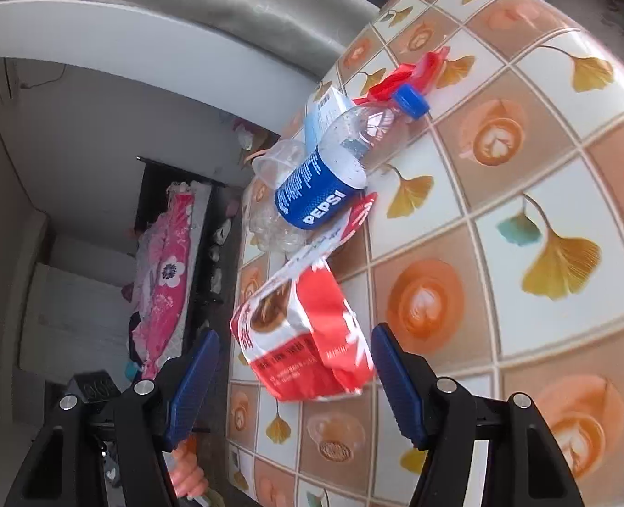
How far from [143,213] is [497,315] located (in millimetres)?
3260

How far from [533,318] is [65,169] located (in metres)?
3.221

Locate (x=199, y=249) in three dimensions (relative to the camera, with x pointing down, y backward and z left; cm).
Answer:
(-3.2, -207.4, 86.6)

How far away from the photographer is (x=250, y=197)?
0.578 metres

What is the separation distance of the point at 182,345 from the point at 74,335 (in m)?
2.519

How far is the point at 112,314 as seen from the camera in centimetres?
307.4

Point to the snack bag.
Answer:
(305,338)

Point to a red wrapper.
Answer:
(411, 72)

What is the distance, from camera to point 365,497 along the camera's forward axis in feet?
0.511

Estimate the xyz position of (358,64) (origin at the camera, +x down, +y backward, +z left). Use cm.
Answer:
(-28.8, -35.6, -7.6)

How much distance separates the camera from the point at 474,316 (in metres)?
0.151

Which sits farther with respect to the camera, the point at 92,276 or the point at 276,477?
the point at 92,276

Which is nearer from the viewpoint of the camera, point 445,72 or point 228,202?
point 445,72

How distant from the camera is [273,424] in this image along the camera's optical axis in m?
0.284

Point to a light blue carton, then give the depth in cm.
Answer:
(325, 113), 33.0 cm

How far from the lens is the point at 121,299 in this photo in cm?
320.9

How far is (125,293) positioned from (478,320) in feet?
11.581

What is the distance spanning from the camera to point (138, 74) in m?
0.697

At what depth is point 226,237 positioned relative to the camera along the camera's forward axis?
243.0 centimetres

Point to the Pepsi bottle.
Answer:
(333,173)

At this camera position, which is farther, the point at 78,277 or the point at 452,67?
the point at 78,277
